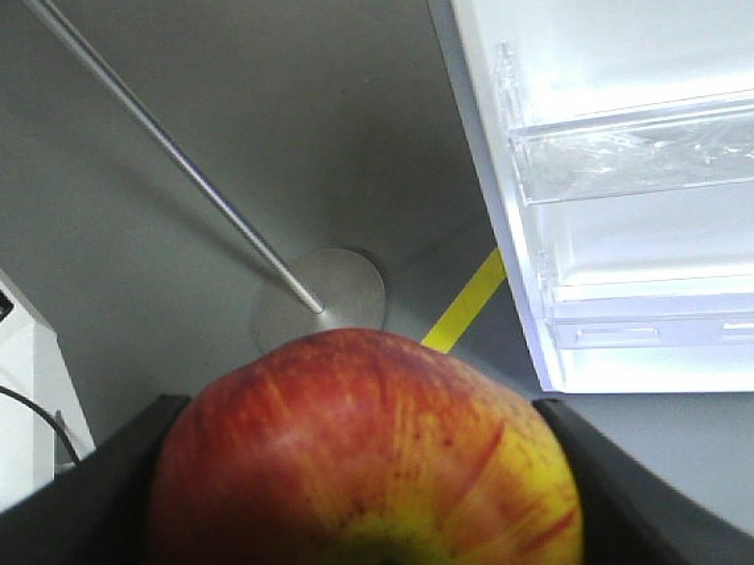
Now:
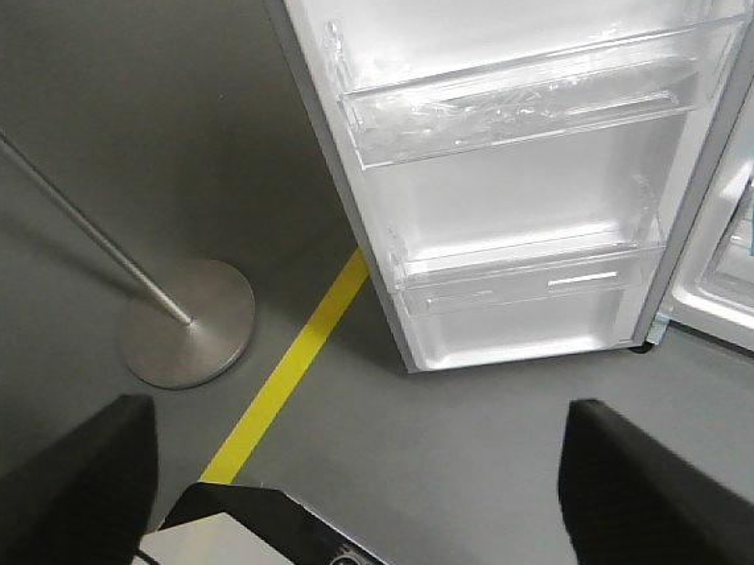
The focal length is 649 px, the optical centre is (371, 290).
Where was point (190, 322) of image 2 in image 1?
[321, 312]
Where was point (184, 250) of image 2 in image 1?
[319, 237]
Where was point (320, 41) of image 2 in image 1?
[491, 67]
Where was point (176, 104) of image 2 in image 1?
[320, 88]
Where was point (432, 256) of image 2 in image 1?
[586, 282]
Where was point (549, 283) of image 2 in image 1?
[725, 326]
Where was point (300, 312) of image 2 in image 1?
[430, 311]
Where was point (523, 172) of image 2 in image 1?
[709, 203]
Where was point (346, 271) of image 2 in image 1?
[481, 272]
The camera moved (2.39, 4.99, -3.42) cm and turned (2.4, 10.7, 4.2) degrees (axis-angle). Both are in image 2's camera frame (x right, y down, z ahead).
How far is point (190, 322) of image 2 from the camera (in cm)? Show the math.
In image 1: (321, 312)
Lens distortion: small
Without the rotation = (321, 312) rotated by (-2.4, -10.7, -4.2) degrees = (198, 349)
Parallax in y = 349 − 322 = 27 px
Pixels from centre = 349 − 290 = 59 px
Depth = (focal length × move down − pixels from centre × move ahead) / parallax = (649 × 4.99 − 59 × (-3.42)) / 27 = (3238.51 − (-201.78)) / 27 = 3440.29 / 27 = 127.4 cm
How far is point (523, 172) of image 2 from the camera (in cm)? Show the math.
In image 1: (709, 203)
Lens distortion: small
Without the rotation = (709, 203) rotated by (-2.4, -10.7, -4.2) degrees = (560, 218)
Parallax in y = 218 − 172 = 46 px
Pixels from centre = 218 − 290 = -72 px
Depth = (focal length × move down − pixels from centre × move ahead) / parallax = (649 × 4.99 − (-72) × (-3.42)) / 46 = (3238.51 − 246.24) / 46 = 2992.27 / 46 = 65.0 cm
